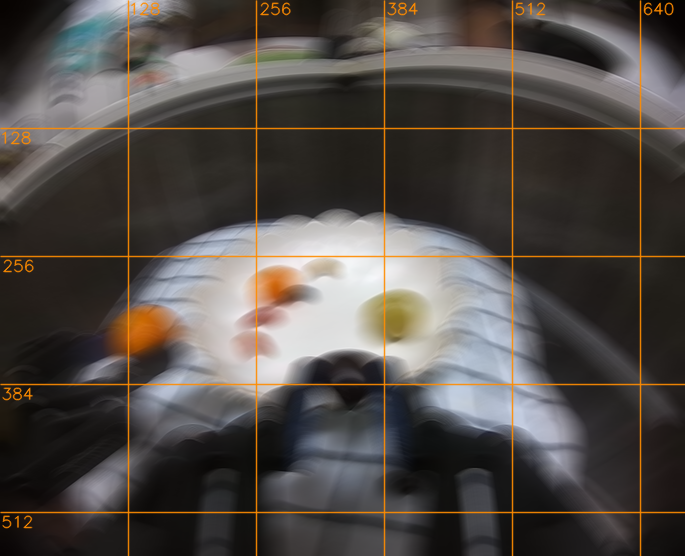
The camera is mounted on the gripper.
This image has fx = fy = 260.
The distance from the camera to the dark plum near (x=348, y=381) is 10 centimeters.
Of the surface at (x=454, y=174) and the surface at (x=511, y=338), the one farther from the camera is the surface at (x=454, y=174).
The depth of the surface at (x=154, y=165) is 38 centimeters.
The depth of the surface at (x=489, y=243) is 43 centimeters.
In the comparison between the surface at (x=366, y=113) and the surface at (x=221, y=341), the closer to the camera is the surface at (x=221, y=341).
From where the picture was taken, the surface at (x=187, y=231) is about 50 centimeters away.
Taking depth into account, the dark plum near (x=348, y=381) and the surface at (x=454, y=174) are 46 centimeters apart.
